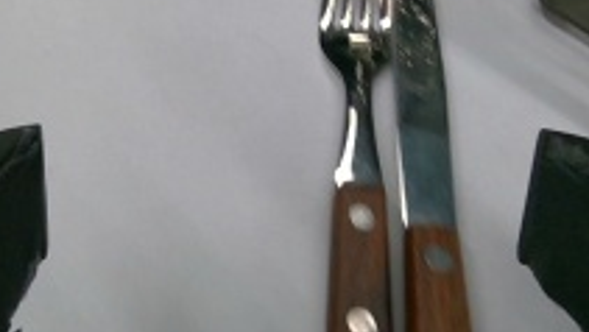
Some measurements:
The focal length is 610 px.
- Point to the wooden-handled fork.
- (x=355, y=238)
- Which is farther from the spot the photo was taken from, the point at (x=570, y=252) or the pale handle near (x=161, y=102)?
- no pale handle in view
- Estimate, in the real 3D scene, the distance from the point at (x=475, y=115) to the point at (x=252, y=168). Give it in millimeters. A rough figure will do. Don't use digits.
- sixty-seven millimetres
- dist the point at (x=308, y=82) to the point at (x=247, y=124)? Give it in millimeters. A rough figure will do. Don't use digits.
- twenty-five millimetres
